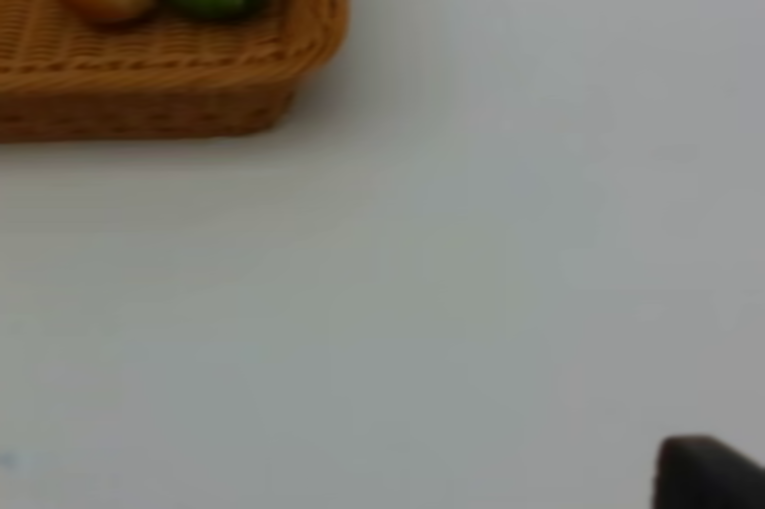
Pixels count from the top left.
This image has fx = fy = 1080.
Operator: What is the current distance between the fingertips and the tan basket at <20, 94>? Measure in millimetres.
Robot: 367 mm
